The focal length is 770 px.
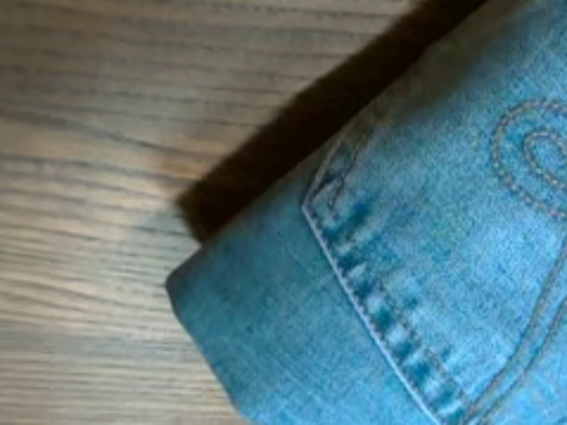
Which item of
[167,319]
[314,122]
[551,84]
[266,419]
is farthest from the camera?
[167,319]

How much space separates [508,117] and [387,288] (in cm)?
5.2

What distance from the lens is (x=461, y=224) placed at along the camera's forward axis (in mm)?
190

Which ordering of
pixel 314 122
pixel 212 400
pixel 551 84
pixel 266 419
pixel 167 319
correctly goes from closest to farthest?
1. pixel 551 84
2. pixel 266 419
3. pixel 314 122
4. pixel 167 319
5. pixel 212 400

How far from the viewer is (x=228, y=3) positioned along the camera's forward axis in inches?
8.02

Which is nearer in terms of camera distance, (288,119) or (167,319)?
(288,119)

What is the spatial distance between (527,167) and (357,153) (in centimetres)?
4.3

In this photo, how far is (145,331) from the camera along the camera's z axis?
254 mm

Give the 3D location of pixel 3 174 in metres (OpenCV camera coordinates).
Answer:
(-0.075, -0.011, 0.216)

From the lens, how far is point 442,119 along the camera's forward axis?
0.623 ft

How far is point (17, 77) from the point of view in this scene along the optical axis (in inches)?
7.98

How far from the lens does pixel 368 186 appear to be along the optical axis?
0.630ft

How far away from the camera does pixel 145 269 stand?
0.794 ft

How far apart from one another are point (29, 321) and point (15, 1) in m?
0.099

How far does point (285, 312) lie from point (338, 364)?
0.019 meters

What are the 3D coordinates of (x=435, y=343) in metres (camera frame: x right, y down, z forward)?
(0.039, 0.033, 0.196)

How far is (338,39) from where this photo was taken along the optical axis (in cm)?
21.5

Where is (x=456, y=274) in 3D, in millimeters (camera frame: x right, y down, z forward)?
(44, 15, 193)

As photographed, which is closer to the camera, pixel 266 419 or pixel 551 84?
pixel 551 84

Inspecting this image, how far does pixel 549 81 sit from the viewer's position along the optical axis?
0.185m

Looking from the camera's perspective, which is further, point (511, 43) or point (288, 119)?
point (288, 119)

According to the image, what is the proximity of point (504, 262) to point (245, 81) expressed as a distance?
86mm

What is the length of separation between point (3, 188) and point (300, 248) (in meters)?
0.085
